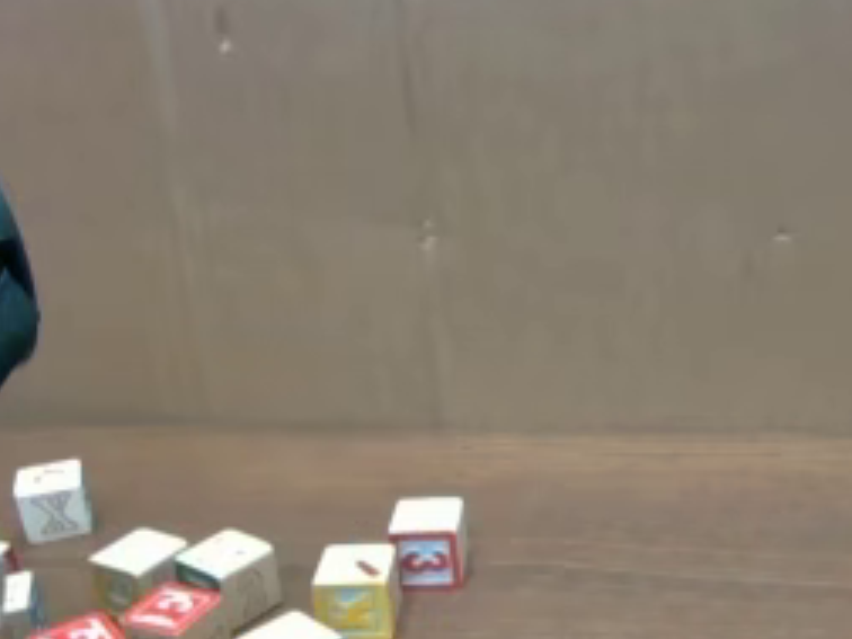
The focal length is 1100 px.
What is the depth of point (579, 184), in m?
0.580
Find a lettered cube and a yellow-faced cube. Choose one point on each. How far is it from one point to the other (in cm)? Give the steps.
Lettered cube: pixel (356, 566), depth ≈ 44.9 cm
Yellow-faced cube: pixel (133, 566), depth ≈ 45.9 cm
Difference in the image plane ≈ 9.6 cm
Depth difference = 45.9 − 44.9 = 1.0 cm
Total distance = √(difference in the image plane² + depth difference²) = √(9.6² + 1.0²) = 9.7 cm
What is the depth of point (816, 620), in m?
0.455
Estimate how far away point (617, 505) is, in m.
0.555
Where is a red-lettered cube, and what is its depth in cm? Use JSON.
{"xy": [177, 620], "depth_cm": 42.1}
